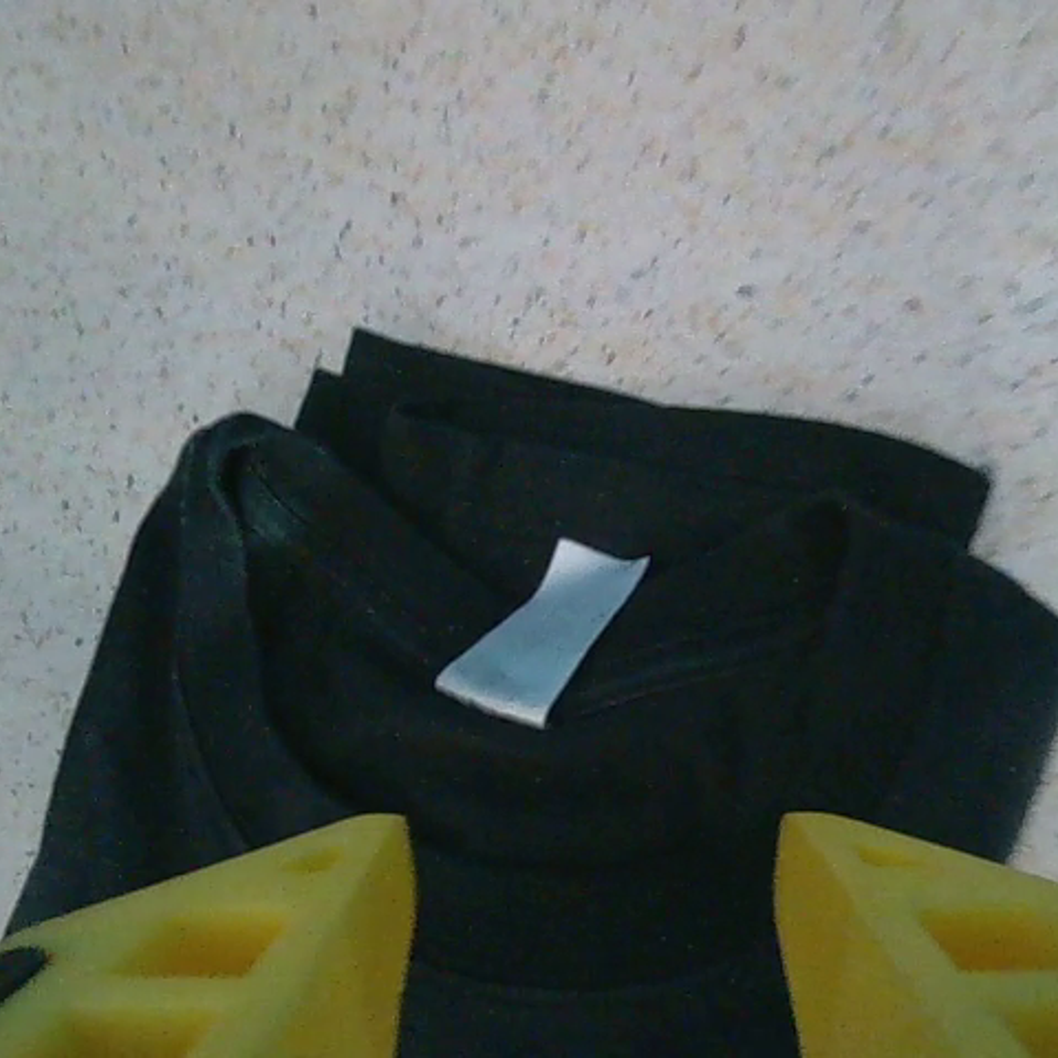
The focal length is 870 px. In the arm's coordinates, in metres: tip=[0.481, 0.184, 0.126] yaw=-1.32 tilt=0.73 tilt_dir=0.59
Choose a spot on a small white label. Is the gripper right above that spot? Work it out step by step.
Small white label: pixel (521, 666)
Where the gripper would land: (709, 802)
Gap right in the image ≈ -0.041 m
Gap up in the image ≈ 0.027 m
Image right, in the arm's axes = (cos(yaw), sin(yaw)) = (cos(-1.32), sin(-1.32)) = (0.248, -0.969)
Image up, in the arm's axes = (-sin(yaw), cos(yaw)) = (0.969, 0.248)
Move = gap right × image right + gap up × image up = -0.041 × (0.248, -0.969) + 0.027 × (0.969, 0.248) = (0.016, 0.046) m
Target = tip + move = (0.481, 0.184) + (0.016, 0.046) = (0.497, 0.230) m
Distance to move = √(0.016² + 0.046²) = 0.049 m
Lined up (within 0.02 m)? 0.049 ≥ 0.02, so no
